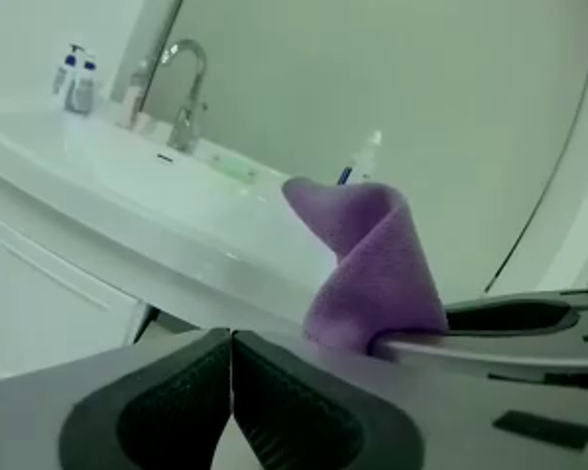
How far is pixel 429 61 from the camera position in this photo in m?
0.853

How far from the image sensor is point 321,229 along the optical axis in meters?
0.172

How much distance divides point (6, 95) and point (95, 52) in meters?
0.288

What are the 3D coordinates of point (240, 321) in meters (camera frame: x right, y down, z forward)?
(-0.066, 0.115, 0.385)

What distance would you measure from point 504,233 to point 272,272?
3.844ft

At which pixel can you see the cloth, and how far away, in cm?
(366, 262), 14.0 cm

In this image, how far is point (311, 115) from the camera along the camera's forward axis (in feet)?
2.917

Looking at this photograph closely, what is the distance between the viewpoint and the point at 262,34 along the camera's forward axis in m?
0.785

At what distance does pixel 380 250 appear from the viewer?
0.458ft

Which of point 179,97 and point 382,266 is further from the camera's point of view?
point 179,97

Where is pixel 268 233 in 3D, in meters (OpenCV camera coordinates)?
(-0.044, -0.003, 0.521)

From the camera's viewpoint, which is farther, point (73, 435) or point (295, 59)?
point (295, 59)

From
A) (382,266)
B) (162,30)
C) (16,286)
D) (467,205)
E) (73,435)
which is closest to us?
(73,435)

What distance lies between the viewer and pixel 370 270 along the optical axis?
14.0cm

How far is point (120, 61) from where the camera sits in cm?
62.8

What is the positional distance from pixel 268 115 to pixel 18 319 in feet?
2.744

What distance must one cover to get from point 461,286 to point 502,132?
1.947 feet

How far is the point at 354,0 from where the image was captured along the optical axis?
2.517 feet
